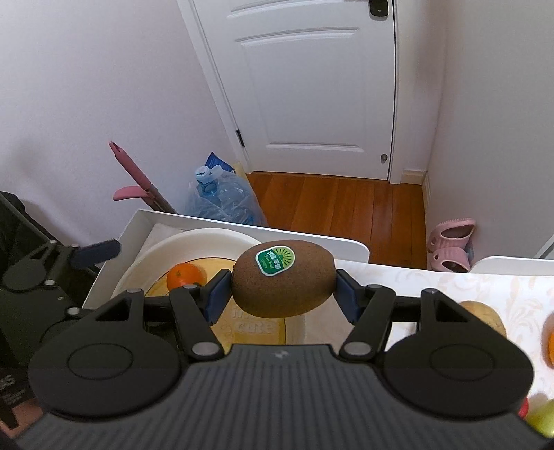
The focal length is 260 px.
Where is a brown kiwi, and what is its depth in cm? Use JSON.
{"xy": [284, 279], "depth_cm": 11.7}
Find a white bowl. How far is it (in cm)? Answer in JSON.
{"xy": [145, 260], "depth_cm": 24.3}
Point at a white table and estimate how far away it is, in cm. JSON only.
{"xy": [433, 277], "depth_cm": 20.5}
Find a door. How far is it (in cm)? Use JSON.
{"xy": [312, 87], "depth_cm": 98.1}
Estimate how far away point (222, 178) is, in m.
0.883
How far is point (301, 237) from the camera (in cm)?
22.5
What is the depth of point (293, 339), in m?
0.186
